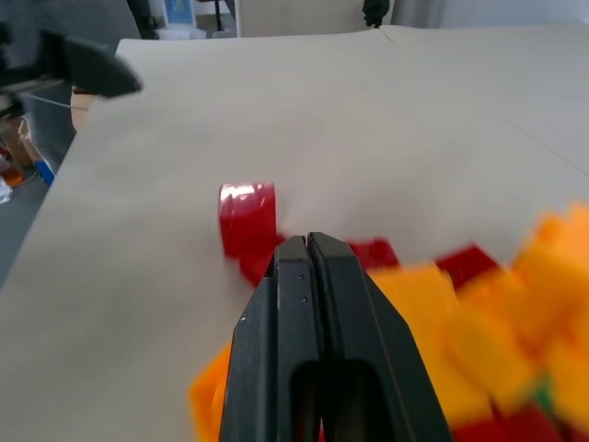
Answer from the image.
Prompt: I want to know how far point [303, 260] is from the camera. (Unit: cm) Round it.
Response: Roughly 8 centimetres.

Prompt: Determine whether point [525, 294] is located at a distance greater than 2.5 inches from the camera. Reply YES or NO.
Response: YES

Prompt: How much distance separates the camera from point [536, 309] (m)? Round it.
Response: Its depth is about 0.12 metres.

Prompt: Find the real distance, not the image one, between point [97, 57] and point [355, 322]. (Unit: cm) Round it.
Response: I get 18 centimetres.

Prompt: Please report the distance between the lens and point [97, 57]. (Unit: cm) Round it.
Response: 18 centimetres or so.

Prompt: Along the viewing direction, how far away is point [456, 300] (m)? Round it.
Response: Point [456, 300] sits about 0.14 metres away.

